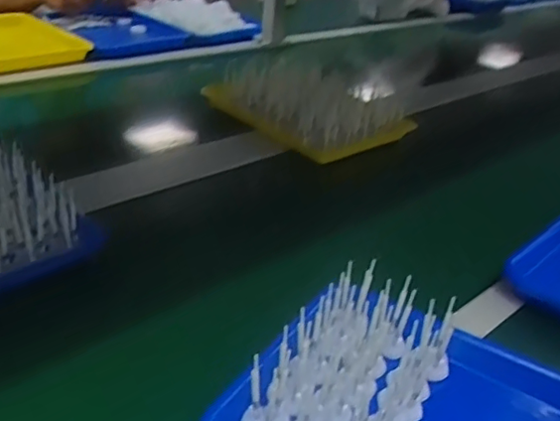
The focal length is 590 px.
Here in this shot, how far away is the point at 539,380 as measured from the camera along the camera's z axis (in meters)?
0.534

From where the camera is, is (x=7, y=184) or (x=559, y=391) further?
(x=7, y=184)

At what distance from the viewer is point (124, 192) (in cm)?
111.8

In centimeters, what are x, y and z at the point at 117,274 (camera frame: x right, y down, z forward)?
(-32.6, 12.9, 118.4)

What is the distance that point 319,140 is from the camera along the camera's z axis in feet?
3.033

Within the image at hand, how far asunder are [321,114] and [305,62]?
0.637 ft

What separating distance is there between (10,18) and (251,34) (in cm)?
55.4

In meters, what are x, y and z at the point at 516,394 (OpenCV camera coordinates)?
(0.218, 0.169, 0.542)

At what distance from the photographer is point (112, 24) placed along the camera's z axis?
1443 millimetres

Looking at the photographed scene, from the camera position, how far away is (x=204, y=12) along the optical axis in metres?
1.445

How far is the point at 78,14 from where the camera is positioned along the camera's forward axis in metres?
1.382

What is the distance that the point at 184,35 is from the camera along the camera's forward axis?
1377 mm

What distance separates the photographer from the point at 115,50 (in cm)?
137.8

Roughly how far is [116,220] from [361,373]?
761 mm

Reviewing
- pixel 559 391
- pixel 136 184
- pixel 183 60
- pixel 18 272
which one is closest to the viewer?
pixel 559 391

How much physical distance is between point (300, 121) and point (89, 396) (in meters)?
0.653

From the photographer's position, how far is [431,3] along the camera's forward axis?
1.769 m

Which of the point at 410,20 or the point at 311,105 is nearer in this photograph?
the point at 311,105

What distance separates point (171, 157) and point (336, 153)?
349 mm

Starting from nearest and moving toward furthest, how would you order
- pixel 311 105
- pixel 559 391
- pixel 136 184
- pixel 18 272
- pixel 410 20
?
pixel 559 391, pixel 18 272, pixel 311 105, pixel 136 184, pixel 410 20

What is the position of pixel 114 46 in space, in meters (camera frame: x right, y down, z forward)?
(-0.389, -0.386, 1.387)

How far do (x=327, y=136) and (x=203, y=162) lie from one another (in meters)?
0.279
